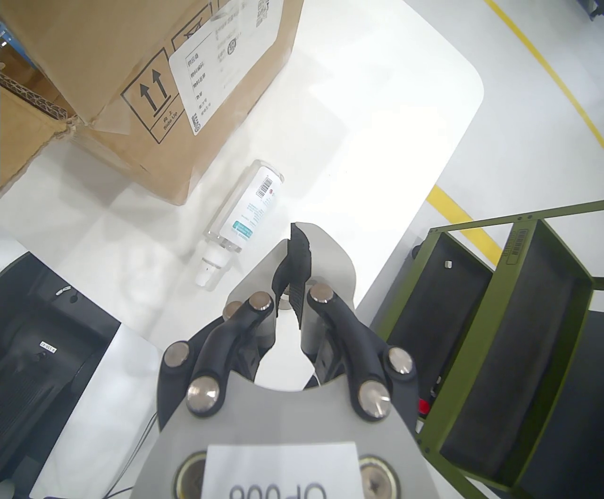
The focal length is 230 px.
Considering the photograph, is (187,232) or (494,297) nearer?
(187,232)

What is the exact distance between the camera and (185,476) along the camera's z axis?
0.045 meters

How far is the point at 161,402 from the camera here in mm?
60

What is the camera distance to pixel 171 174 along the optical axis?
19.1cm

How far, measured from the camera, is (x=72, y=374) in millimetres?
517

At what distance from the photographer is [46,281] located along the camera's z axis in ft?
1.762

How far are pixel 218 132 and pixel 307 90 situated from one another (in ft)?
0.468

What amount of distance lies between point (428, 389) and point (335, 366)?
3.632 ft

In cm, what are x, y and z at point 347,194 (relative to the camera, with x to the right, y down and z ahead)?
(7.1, -6.1, 29.0)

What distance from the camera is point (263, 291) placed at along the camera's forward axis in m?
0.094

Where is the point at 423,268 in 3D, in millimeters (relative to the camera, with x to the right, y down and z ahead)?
(513, 101, 864)

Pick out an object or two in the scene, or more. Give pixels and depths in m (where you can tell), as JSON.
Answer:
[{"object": "green metal rack", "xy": [508, 307], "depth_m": 0.516}, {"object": "clear spray bottle", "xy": [246, 213]}]

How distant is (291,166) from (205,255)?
0.482ft

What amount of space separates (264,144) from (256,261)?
5.62 inches

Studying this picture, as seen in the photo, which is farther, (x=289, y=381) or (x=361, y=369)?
(x=289, y=381)

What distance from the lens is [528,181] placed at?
3.930 feet

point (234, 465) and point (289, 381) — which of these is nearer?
point (234, 465)

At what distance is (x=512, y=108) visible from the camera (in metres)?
1.205
